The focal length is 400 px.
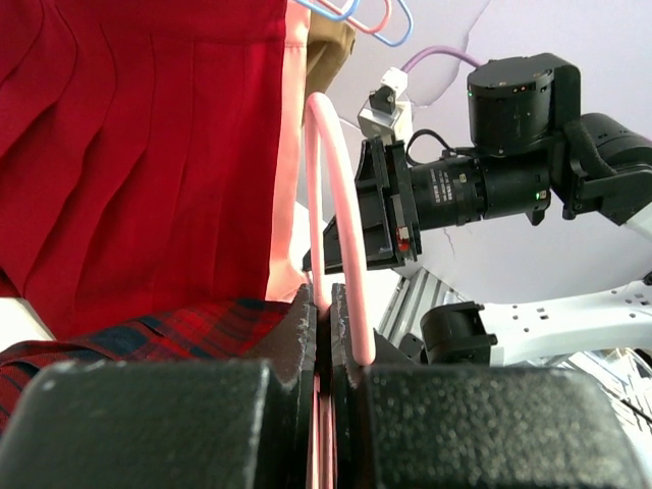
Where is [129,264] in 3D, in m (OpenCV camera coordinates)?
(-0.178, 0.025, 0.365)

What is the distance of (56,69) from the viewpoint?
35.2cm

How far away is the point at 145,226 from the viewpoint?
36.0cm

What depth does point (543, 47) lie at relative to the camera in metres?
0.575

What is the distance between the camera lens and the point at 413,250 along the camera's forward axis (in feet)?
1.018

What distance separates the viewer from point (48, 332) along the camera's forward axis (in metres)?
0.364

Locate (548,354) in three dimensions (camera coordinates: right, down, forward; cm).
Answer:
(24.4, 12.8, 43.1)

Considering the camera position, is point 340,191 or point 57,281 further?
point 57,281

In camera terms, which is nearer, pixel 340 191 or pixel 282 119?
pixel 340 191

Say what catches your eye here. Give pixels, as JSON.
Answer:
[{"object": "pink wire", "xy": [339, 203]}]

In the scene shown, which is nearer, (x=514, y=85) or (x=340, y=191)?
(x=340, y=191)

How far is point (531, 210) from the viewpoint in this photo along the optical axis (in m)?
0.312

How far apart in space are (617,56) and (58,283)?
72.6 cm

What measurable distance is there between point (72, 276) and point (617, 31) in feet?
2.339

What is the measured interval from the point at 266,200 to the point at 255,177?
0.081 feet

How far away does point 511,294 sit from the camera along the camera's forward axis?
2.467 feet

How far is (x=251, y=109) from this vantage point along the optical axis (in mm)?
350

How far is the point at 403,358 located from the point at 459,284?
0.750 metres
